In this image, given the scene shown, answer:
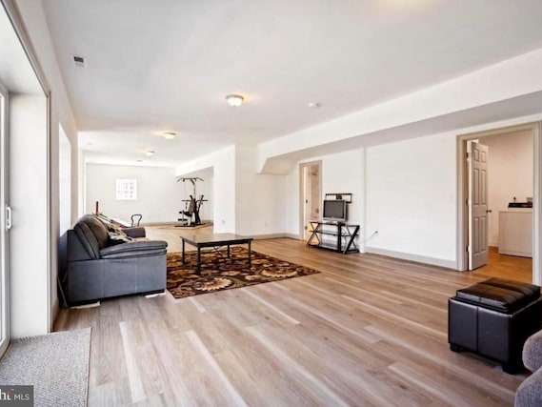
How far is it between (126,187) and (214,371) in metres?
12.0

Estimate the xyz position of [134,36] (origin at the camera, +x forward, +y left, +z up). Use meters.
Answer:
(2.68, 1.23, 1.50)

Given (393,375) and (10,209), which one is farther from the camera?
(10,209)

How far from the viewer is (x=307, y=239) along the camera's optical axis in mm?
8081

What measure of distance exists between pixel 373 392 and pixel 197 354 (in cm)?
121

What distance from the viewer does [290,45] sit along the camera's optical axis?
2816mm

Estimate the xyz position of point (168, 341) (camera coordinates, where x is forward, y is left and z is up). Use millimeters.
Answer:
(2344, 809, -1087)

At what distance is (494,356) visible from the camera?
1.96m

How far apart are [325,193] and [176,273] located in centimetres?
416

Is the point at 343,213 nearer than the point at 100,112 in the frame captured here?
No

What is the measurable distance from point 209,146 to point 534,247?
275 inches

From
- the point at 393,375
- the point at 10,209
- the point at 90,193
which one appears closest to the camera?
the point at 393,375

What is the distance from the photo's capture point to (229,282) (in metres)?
3.98

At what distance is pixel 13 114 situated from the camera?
227cm

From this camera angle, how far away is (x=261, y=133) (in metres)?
6.57

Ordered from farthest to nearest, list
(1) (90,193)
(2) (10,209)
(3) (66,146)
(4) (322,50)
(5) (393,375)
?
1. (1) (90,193)
2. (3) (66,146)
3. (4) (322,50)
4. (2) (10,209)
5. (5) (393,375)

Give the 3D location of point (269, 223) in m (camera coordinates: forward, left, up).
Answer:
(8.36, 0.05, -0.56)

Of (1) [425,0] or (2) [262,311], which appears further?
(2) [262,311]

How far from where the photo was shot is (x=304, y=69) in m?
3.33

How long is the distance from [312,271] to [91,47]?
3.90 m

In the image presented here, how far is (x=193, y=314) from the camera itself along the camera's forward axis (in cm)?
292

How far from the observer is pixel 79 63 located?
3213 millimetres

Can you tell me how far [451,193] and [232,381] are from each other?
4483mm
